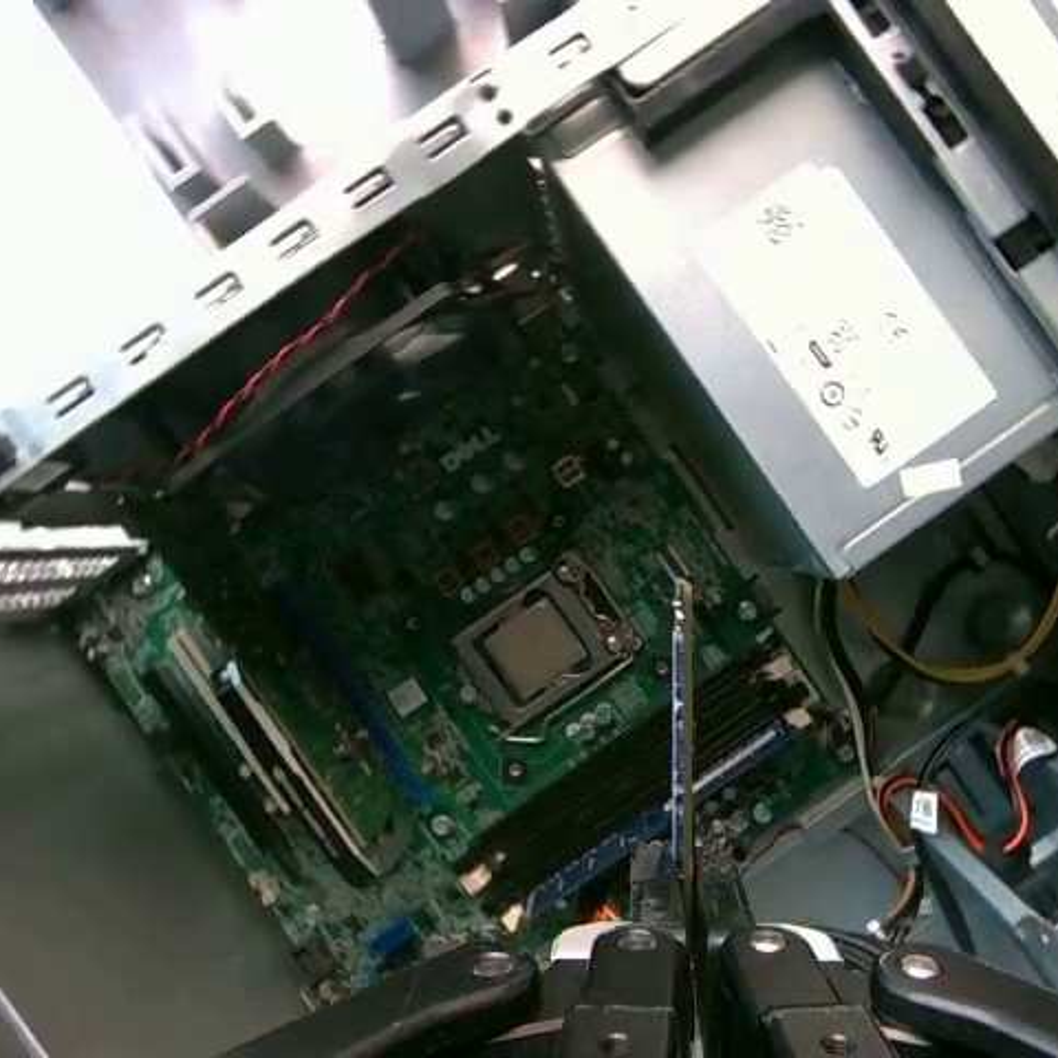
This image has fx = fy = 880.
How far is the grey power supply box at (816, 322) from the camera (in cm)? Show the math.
Actual span ≈ 11.9 cm
Opposite edges: (690, 122), (936, 512)
Span in pixels = √((936 − 690)² + (512 − 122)²) = 461 px
Depth = focal length × actual span / span in pixels = 880 × 11.9 / 461 = 22.7 cm
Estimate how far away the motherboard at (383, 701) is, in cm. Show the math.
Actual span ≈ 24.5 cm
Opposite edges: (191, 793), (716, 543)
Span in pixels = √((716 − 191)² + (793 − 543)²) = 581 px
Depth = focal length × actual span / span in pixels = 880 × 24.5 / 581 = 37.1 cm
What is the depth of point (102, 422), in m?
0.21
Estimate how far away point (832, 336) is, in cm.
22.6
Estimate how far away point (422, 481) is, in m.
0.37
